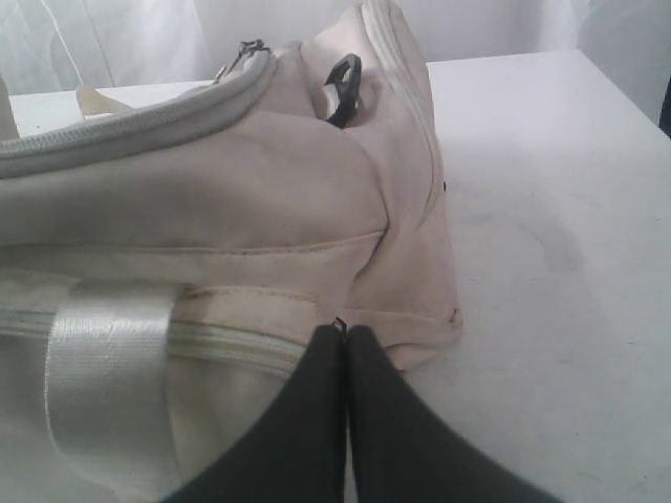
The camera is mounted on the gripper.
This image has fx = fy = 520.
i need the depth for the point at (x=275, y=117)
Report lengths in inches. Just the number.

7.2

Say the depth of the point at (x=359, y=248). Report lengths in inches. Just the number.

7.0

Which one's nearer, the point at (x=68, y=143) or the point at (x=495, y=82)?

point at (x=68, y=143)

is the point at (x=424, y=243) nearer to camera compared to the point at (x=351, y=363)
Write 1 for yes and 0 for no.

0

